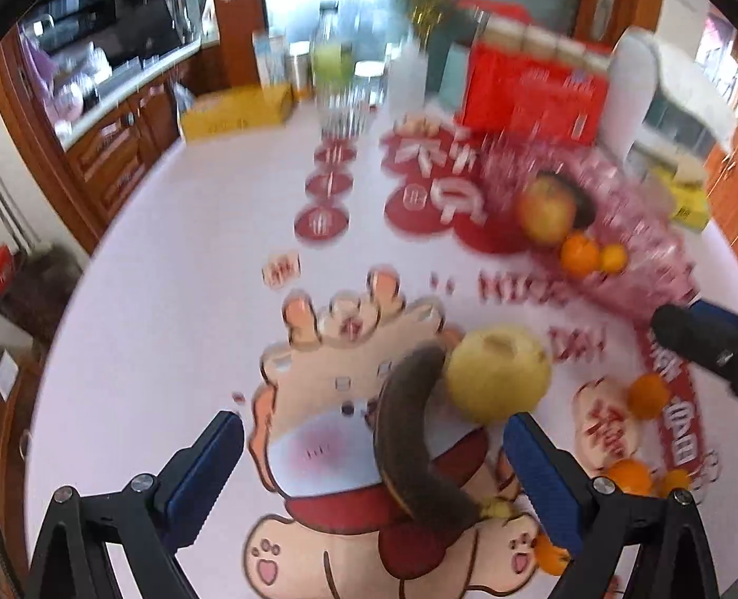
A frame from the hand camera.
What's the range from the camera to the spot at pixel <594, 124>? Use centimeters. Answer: It's 42.2 centimeters away.
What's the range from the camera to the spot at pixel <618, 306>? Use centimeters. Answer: It's 25.9 centimeters away.
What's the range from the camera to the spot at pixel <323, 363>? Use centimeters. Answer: It's 23.7 centimeters away.
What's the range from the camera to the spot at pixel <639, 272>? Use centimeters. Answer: It's 27.1 centimeters away.
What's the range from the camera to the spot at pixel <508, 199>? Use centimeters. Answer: It's 29.9 centimeters away.
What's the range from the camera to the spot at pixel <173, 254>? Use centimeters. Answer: It's 30.3 centimeters away.
